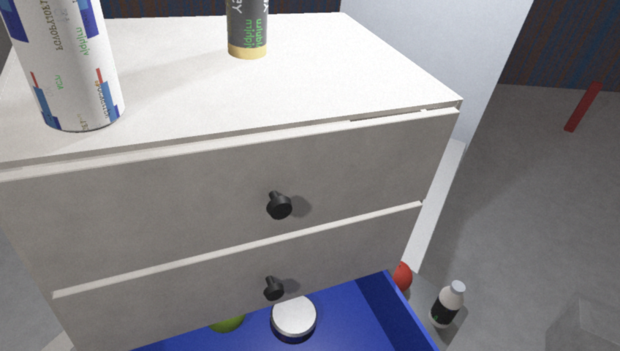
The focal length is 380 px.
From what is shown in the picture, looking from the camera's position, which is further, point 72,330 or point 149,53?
point 149,53

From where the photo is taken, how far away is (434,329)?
35.09 inches

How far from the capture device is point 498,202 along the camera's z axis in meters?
2.484

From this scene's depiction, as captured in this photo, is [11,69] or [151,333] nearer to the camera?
[11,69]

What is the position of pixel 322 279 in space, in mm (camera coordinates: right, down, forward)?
(18, 155, 562)

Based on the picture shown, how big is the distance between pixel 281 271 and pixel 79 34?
0.352 metres

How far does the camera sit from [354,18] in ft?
4.880

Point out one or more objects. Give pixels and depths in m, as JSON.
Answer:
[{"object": "bottle", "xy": [447, 304], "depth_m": 0.840}, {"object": "can", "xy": [294, 320], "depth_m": 0.662}]

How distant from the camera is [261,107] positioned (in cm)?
38.9

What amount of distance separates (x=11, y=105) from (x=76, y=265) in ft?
0.525

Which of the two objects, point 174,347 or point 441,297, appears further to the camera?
point 441,297

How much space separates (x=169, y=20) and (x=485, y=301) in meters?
1.910

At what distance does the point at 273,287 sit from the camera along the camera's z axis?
480 millimetres

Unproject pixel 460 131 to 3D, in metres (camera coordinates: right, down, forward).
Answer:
(0.610, -0.176, 1.528)

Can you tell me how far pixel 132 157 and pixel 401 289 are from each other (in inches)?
29.97

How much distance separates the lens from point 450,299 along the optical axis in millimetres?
837

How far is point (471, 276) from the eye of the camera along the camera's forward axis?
1.991 metres

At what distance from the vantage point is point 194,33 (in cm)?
52.8
